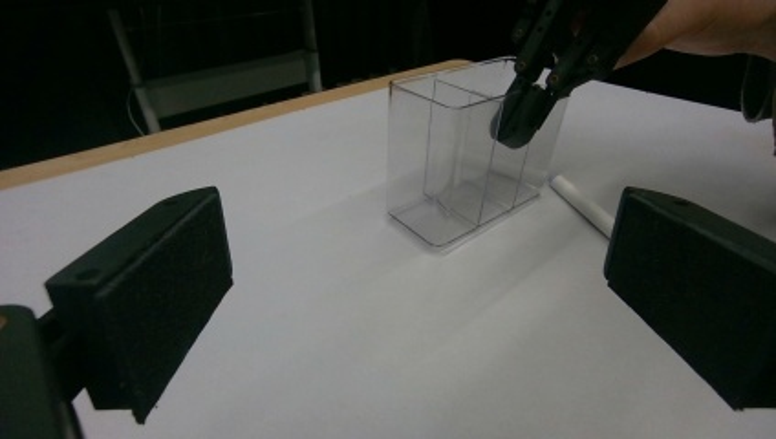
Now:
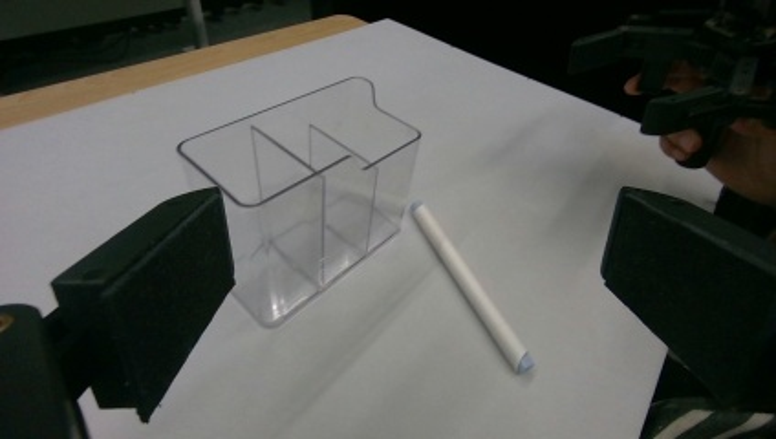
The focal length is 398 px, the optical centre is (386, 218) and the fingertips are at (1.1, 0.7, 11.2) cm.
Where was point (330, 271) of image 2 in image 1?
[484, 216]
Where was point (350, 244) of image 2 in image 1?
[499, 201]
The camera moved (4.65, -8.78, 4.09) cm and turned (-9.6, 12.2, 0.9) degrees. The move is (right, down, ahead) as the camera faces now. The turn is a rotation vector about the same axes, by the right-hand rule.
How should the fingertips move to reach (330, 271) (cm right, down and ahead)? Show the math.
Same point in image 1: (484, 216)
Lens distortion: small
With the camera's turn undone = (484, 216) rotated by (9.6, -12.2, -0.9) degrees = (397, 149)
Shift in y = 149 − 271 = -122 px
Pixels from centre = 149 − 218 = -69 px
Depth = (focal length × move down − pixels from centre × move ahead) ÷ shift = (398 × (-8.78) − (-69) × 4.09) ÷ (-122) = (-3494.44 − (-282.21)) ÷ (-122) = -3212.23 ÷ (-122) = 26.3 cm
Right of the camera = (x − centre x) × depth ÷ focal length = (330 − 386) × 26.3 ÷ 398 = -3.7 cm
Down from the camera = (y − centre y) × depth ÷ focal length = (271 − 218) × 26.3 ÷ 398 = 3.5 cm
Offset = (right, down, depth) − fingertips = (-3.7, 3.5, 26.3) − (1.1, 0.7, 11.2) = (-4.8, 2.8, 15.1) cm
Between the fingers? no
